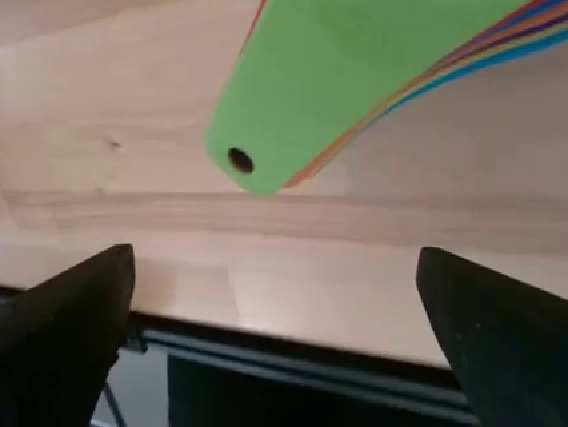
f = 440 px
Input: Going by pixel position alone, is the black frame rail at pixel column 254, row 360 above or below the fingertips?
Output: below
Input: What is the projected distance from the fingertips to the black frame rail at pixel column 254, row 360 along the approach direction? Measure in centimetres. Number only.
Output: 11.0
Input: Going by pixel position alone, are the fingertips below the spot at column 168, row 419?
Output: no
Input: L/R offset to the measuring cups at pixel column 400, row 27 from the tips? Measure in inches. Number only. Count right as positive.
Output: +0.9
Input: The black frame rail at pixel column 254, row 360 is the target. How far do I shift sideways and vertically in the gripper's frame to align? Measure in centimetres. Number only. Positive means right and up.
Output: [-0.3, -13.4]
